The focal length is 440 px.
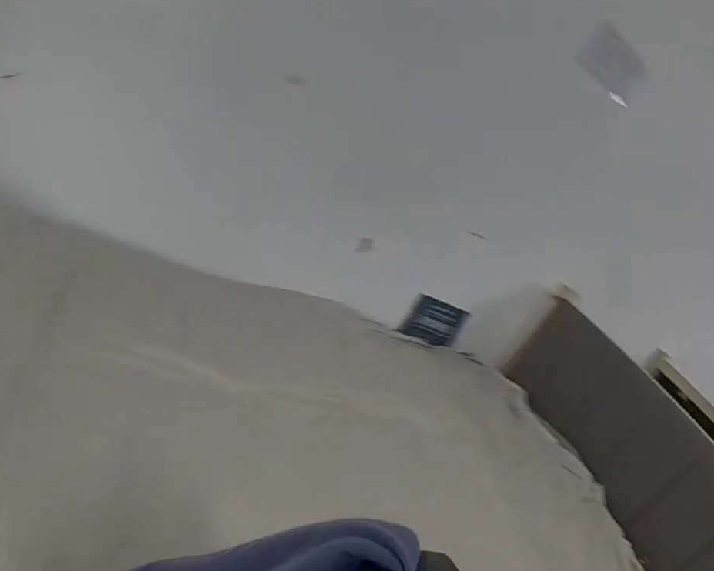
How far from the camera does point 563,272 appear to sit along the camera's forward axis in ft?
4.19

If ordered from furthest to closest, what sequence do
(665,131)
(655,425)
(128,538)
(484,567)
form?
(665,131)
(655,425)
(484,567)
(128,538)

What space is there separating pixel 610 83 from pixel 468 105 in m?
0.44

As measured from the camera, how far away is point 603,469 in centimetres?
82.5

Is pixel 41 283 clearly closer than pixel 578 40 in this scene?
Yes

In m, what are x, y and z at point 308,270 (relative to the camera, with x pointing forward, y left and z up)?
(1.101, 0.123, 0.039)

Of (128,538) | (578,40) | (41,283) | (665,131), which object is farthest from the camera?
(665,131)

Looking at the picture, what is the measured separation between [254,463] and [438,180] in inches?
31.55

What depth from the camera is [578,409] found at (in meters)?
0.96

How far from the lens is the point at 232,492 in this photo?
1.576 feet

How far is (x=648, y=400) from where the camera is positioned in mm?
802

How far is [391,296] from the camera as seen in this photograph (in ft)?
3.90

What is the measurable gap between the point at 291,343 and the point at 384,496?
0.37 metres

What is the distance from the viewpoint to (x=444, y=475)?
683mm

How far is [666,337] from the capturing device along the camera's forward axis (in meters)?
1.56

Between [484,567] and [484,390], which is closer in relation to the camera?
[484,567]

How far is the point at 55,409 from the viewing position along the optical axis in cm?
44.8

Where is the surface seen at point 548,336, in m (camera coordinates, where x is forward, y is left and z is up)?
(1.166, -0.548, -0.136)

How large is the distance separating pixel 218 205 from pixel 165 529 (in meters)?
0.74

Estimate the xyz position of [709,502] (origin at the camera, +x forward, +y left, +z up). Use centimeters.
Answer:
(57.1, -67.4, -39.2)

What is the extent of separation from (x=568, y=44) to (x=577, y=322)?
2.483ft

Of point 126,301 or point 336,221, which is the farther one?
point 336,221

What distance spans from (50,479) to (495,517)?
662 mm
